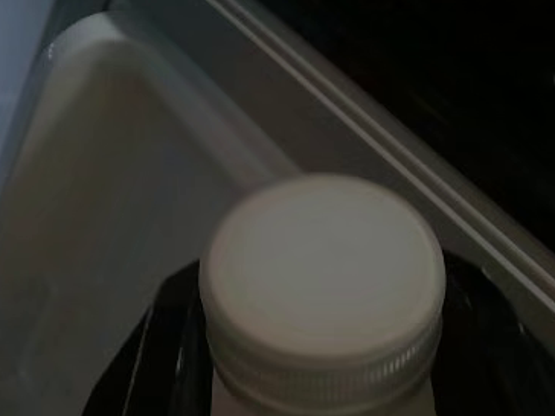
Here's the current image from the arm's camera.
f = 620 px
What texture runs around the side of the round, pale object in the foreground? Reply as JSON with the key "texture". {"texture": "fine vertical ridges"}
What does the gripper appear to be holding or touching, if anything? It appears to be holding a container with a white cap between its dark fingers.
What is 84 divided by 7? 84 divided by 7 is 12.
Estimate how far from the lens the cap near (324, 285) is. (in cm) 8.5
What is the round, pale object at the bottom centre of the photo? It is a screw cap, like the lid of a bottle or jar.
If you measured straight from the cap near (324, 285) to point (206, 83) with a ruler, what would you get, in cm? 18.2
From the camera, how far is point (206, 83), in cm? 25.2
